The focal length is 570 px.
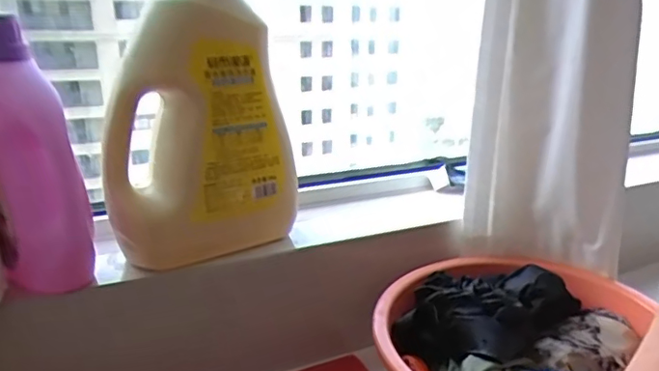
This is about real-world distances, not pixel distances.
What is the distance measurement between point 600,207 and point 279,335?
1.591ft

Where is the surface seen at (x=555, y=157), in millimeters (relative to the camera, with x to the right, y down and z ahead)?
(304, -37, 742)

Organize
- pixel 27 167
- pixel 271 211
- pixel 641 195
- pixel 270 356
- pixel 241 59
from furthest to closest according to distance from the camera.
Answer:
pixel 641 195, pixel 270 356, pixel 271 211, pixel 241 59, pixel 27 167

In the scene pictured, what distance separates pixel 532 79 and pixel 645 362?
0.501 metres

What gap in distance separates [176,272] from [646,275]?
2.818 ft

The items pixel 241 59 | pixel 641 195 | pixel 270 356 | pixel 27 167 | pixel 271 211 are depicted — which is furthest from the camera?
pixel 641 195

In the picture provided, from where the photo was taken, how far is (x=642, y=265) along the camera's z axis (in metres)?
1.040

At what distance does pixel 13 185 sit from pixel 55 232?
5.9cm

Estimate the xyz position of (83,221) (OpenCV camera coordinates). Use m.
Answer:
(-0.248, 0.037, 0.602)

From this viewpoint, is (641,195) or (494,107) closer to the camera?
(494,107)

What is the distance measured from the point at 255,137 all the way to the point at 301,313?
28.4 cm

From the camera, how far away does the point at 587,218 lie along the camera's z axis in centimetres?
75.3

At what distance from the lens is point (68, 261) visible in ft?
2.023

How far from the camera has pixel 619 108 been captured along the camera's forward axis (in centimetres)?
66.7

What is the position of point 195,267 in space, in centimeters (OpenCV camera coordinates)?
(-15.9, 9.7, 69.5)

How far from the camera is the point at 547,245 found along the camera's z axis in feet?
2.630

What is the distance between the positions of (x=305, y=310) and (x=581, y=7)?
550 millimetres

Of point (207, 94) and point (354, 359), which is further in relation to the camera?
point (354, 359)

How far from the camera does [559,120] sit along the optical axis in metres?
0.729

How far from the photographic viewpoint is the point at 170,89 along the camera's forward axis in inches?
24.02

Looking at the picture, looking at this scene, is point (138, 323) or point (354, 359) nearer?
point (138, 323)

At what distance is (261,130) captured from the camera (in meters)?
0.689

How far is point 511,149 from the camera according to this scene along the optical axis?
2.539 feet
